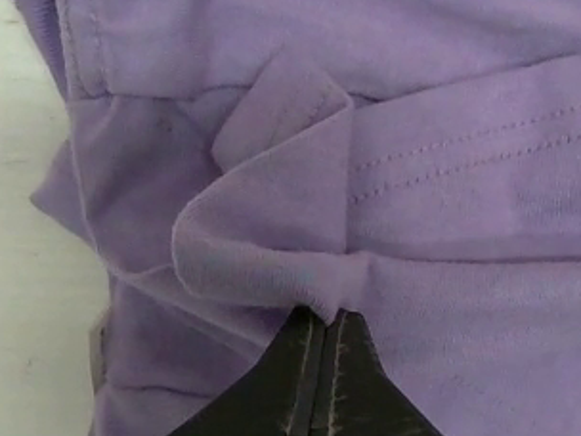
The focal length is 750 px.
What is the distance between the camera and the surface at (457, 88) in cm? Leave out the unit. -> 17.9
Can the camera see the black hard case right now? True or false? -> False.
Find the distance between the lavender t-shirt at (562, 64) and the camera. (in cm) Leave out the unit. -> 18.1
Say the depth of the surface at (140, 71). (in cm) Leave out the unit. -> 17.4
